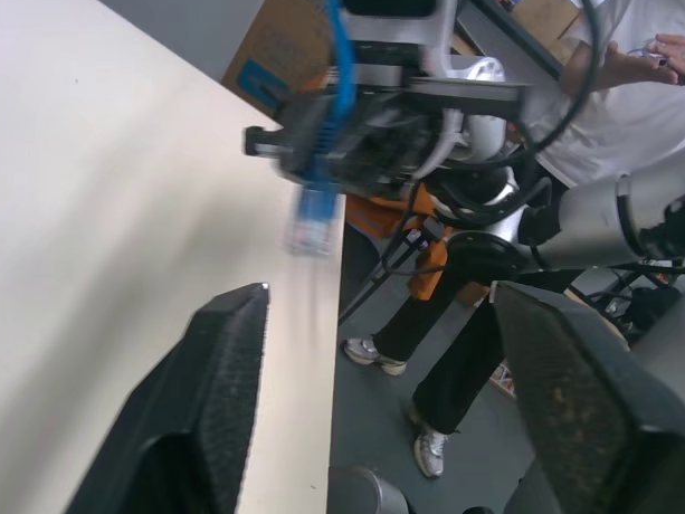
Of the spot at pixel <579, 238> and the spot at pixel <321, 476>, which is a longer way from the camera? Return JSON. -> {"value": "spot at pixel <579, 238>"}
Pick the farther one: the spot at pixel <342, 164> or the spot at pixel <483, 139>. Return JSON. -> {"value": "spot at pixel <483, 139>"}
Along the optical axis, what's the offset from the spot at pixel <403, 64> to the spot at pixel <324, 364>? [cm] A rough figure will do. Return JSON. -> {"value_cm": 13}
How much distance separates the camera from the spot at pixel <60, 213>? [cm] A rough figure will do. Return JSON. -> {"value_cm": 28}
